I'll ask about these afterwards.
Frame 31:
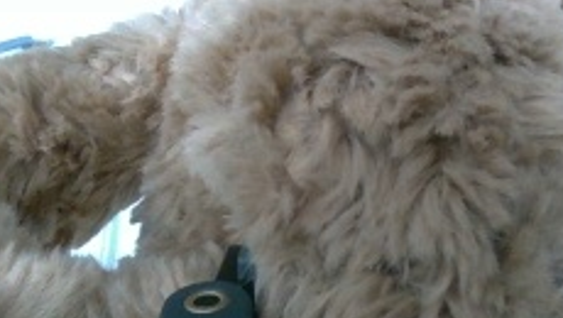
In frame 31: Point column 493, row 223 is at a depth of 75 millimeters.
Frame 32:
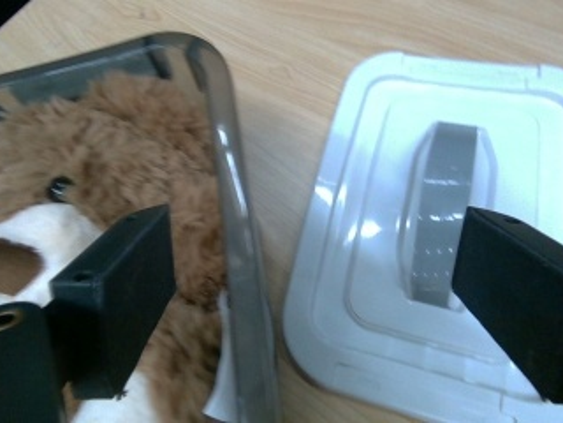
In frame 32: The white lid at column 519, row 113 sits 266 millimeters from the camera.
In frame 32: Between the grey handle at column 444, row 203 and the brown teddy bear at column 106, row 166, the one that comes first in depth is the brown teddy bear.
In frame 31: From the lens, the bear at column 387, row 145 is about 80 millimeters away.
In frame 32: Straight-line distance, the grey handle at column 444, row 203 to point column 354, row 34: 184 millimeters.
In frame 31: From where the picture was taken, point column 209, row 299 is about 80 millimeters away.
